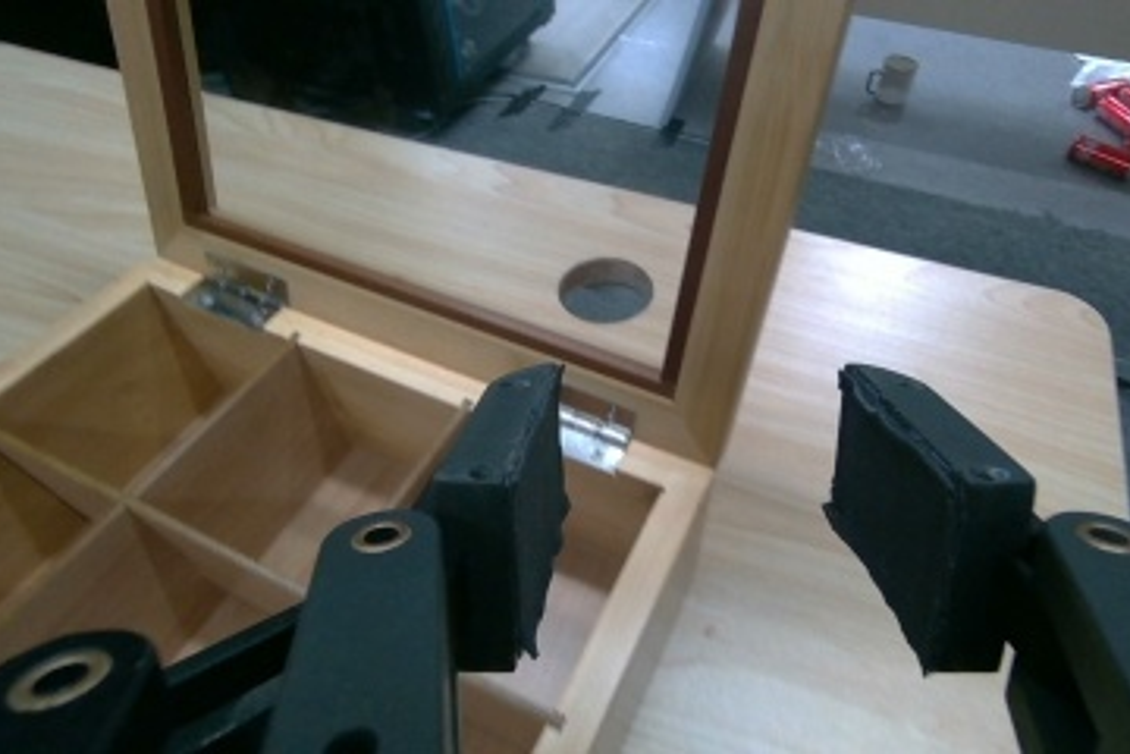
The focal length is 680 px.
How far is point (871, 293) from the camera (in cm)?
36.0
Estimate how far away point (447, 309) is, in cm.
22.0
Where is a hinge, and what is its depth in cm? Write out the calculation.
Position in the image: (243, 293)
Edges: (229, 318), (248, 268)
Size in pixels = sqrt((248 - 229)^2 + (318 - 268)^2) = 53 px
Physical size ≈ 1.9 cm
Distance from the camera = focal length * physical size / size in pixels = 680 * 1.9 / 53 = 24.4 cm
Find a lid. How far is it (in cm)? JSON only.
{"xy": [428, 243], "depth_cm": 22.7}
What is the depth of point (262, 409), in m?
0.229
